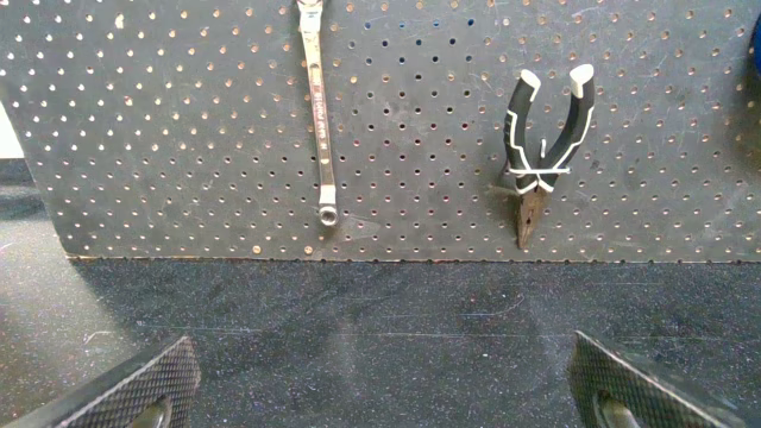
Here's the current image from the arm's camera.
fingertip move to the wrench at [318, 107] ... Left: 0.06 metres, then up: 0.01 metres, then forward: 0.24 metres.
